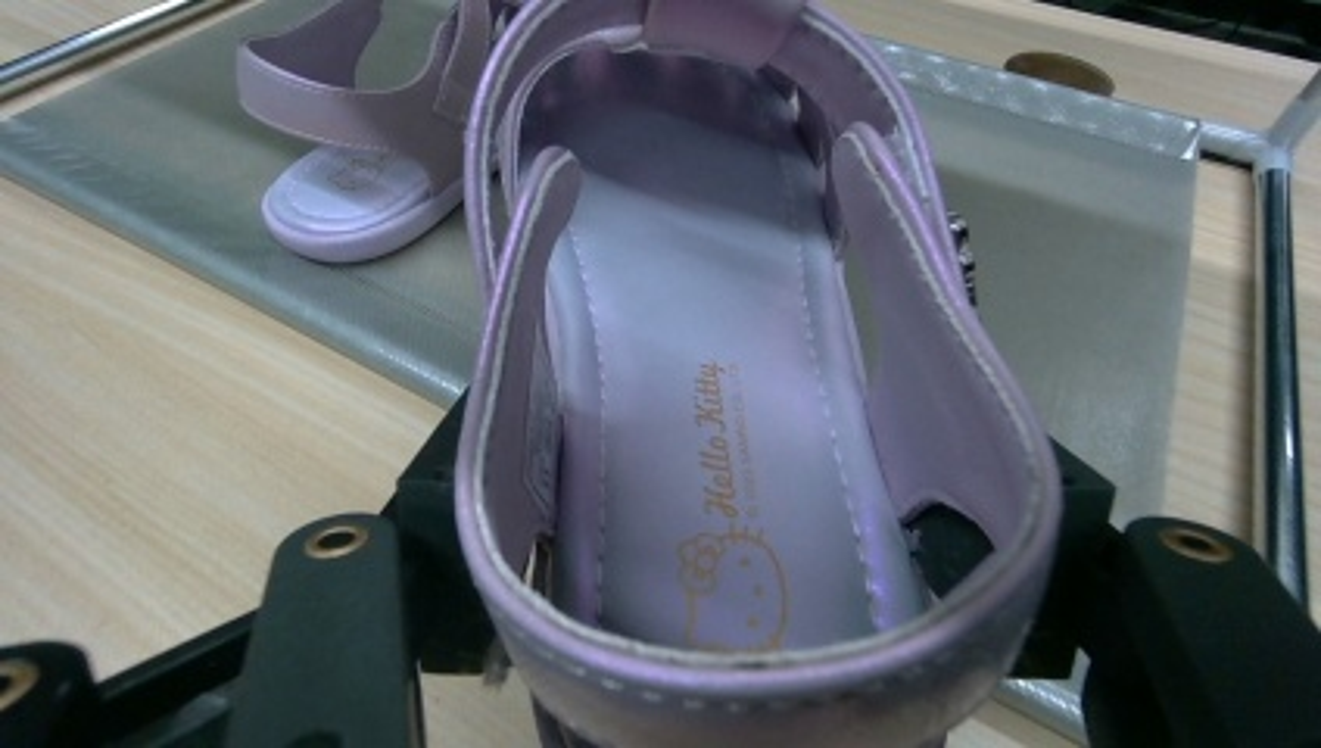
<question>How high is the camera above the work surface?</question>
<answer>~0.158 metres</answer>
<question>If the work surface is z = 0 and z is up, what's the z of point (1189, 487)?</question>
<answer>~0.000 metres</answer>
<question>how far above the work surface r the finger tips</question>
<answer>~0.064 metres</answer>
